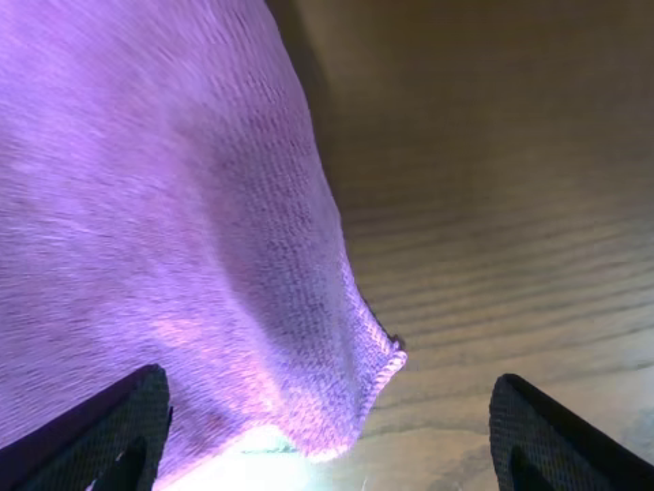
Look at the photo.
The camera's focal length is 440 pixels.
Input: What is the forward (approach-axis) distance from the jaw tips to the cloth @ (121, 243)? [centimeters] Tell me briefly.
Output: To be level with the cloth @ (121, 243), the gripper must still advance 5.4cm.
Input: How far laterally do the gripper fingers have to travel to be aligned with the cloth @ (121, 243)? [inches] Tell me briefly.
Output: Laterally, the cloth @ (121, 243) lies away from the gripper tips by 2.6in left.
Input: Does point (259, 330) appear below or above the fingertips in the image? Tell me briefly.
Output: In the image, point (259, 330) is above the fingertips.
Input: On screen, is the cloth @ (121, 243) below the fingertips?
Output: No.
